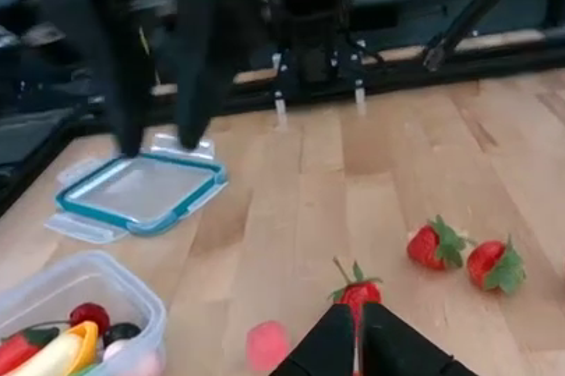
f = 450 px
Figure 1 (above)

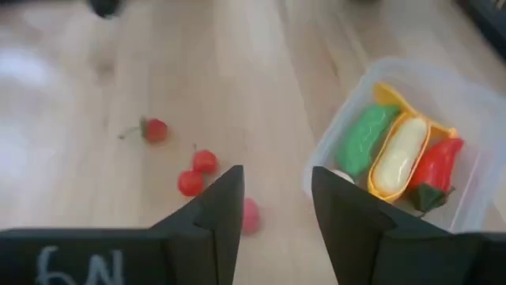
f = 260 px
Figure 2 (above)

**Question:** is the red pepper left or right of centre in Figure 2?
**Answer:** right

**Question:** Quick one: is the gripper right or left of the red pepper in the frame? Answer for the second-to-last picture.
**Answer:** right

